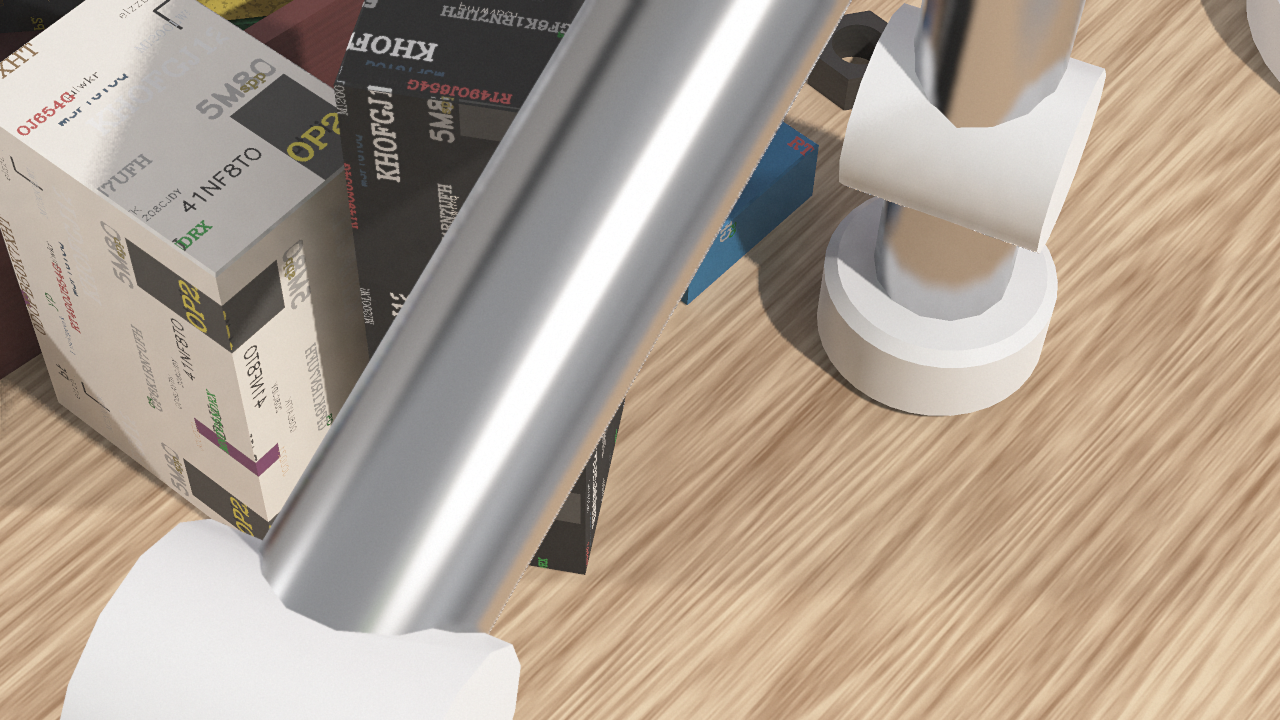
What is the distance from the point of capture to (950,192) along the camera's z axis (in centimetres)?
64.9

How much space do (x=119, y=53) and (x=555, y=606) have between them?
0.214 metres

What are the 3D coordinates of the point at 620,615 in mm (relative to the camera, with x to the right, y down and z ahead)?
(-6, 80, 681)

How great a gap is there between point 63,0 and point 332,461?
18.35 inches

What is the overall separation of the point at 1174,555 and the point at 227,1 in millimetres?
393

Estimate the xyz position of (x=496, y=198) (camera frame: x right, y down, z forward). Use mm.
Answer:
(-27, -30, 405)

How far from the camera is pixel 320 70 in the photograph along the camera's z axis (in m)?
0.750

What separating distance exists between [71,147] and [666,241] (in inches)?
9.77

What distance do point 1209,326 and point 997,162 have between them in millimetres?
155

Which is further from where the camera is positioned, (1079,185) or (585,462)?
(1079,185)

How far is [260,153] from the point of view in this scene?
592mm

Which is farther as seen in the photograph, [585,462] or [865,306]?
[865,306]

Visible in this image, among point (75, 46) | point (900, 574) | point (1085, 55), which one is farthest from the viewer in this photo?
point (1085, 55)

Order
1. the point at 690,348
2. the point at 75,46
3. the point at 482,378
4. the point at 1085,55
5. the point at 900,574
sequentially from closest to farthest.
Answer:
1. the point at 482,378
2. the point at 75,46
3. the point at 900,574
4. the point at 690,348
5. the point at 1085,55

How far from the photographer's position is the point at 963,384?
2.330 feet

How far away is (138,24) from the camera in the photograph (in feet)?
2.034

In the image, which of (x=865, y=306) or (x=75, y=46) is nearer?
(x=75, y=46)

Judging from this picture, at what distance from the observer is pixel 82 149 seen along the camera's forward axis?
0.592 meters

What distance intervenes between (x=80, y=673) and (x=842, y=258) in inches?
15.32

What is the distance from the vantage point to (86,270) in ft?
2.054

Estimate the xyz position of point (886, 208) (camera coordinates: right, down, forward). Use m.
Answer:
(0.079, -0.048, 0.695)

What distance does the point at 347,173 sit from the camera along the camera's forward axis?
0.550m

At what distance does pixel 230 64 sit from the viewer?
612 millimetres
